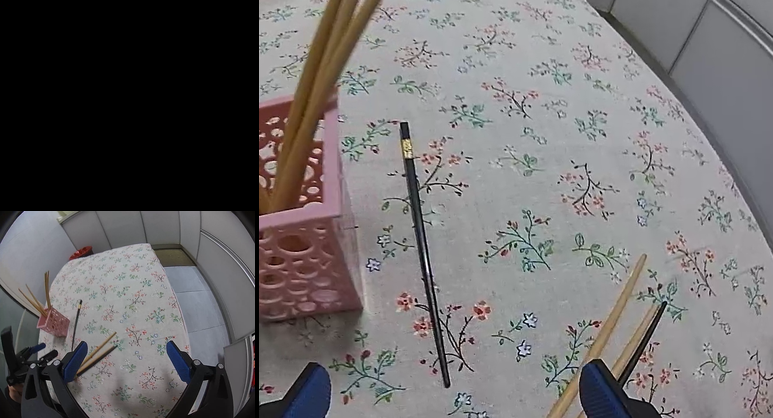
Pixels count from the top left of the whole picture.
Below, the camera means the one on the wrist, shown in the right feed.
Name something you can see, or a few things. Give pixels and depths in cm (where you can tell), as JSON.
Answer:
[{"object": "single black chopstick", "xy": [424, 254], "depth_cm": 21.1}, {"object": "pink perforated holder", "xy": [268, 232]}]

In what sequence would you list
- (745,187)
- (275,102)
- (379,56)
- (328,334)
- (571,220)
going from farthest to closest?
(745,187), (379,56), (571,220), (328,334), (275,102)

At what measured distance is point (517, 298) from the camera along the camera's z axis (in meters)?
0.211

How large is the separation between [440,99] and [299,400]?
26.9 centimetres

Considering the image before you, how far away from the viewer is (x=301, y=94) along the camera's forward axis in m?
0.129

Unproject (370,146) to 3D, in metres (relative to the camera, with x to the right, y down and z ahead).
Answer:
(-0.106, -0.049, 0.253)

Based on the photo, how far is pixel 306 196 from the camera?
7.17 inches

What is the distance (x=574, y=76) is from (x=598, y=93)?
32 millimetres

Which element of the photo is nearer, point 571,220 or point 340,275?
point 340,275

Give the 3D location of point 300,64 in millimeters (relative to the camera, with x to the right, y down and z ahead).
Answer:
(-203, -155, 293)

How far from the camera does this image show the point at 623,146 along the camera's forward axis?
1.044 ft

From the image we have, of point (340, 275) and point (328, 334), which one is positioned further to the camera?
point (328, 334)

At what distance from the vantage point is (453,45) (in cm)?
35.3

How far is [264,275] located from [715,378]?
0.284m

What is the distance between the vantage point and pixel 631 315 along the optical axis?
223 millimetres

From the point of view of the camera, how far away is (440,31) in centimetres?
36.5

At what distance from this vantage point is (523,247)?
23.2 centimetres

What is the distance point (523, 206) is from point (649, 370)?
0.455 ft
